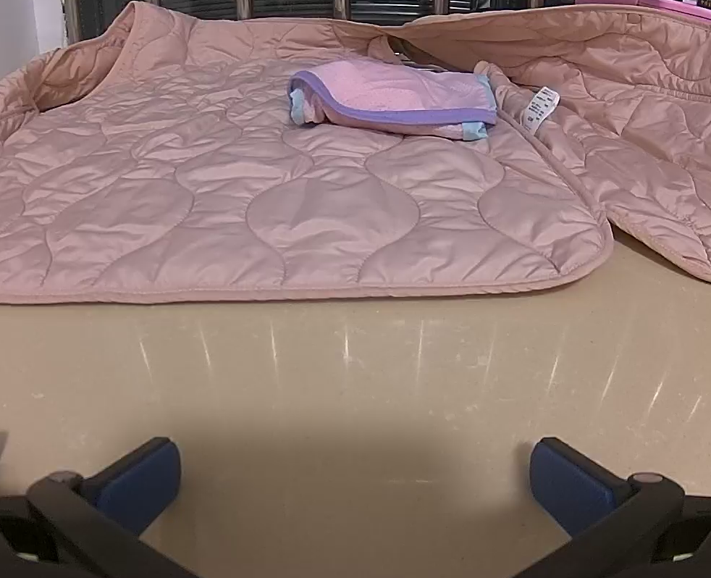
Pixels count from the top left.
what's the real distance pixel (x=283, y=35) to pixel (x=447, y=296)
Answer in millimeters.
approx. 552 mm
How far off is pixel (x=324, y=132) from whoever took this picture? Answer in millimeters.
approx. 381 mm
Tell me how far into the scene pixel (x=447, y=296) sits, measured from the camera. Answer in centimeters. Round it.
approx. 23 cm
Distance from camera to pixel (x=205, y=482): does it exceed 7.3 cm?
yes
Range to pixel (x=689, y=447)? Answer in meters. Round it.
approx. 0.16 m
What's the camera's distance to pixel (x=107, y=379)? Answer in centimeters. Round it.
approx. 19 cm
